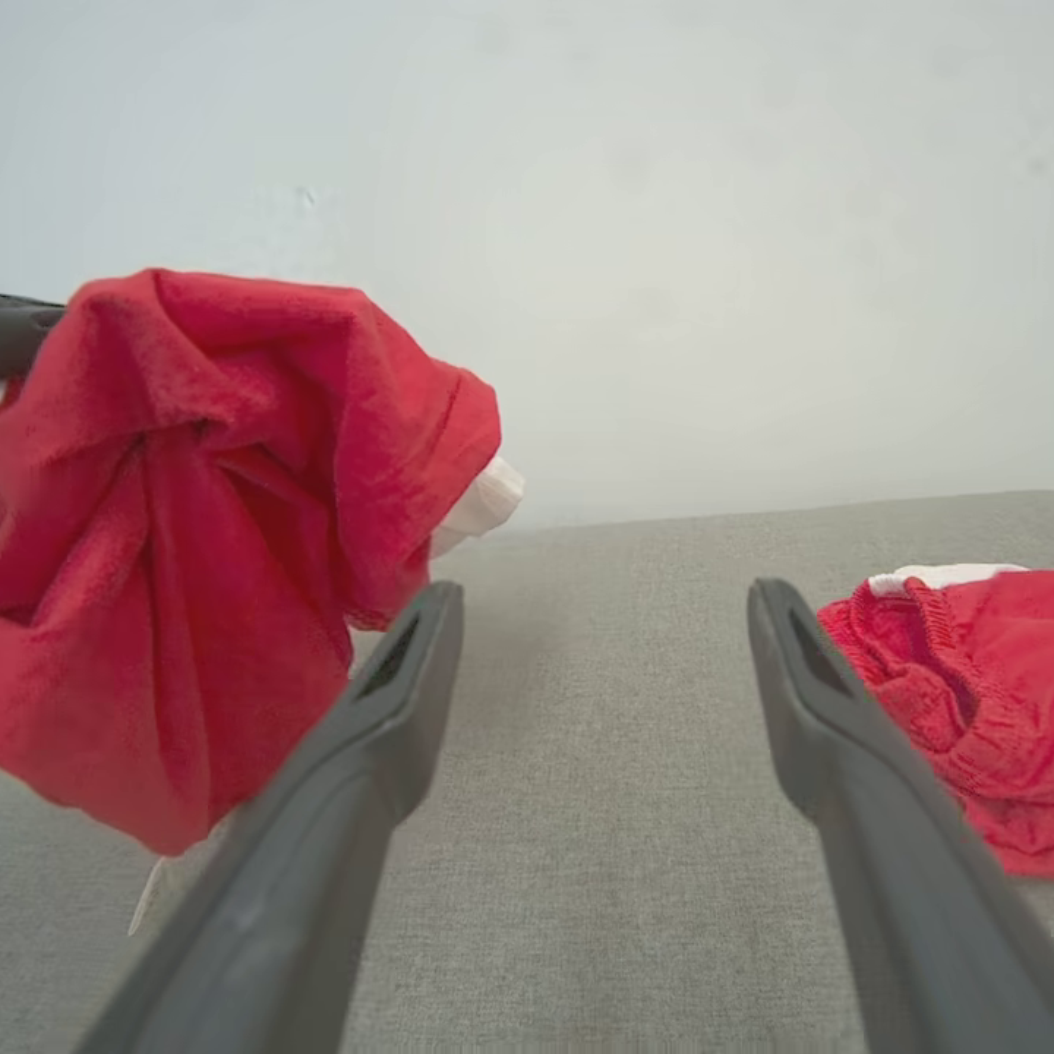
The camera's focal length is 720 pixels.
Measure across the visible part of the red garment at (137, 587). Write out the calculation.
True size ≈ 14.4 cm
Edges: (5, 767), (355, 291)
Size in pixels = √((355 − 5)² + (767 − 291)²) = 591 px
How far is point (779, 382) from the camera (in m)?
0.621
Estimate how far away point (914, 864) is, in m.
0.065
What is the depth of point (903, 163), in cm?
54.0
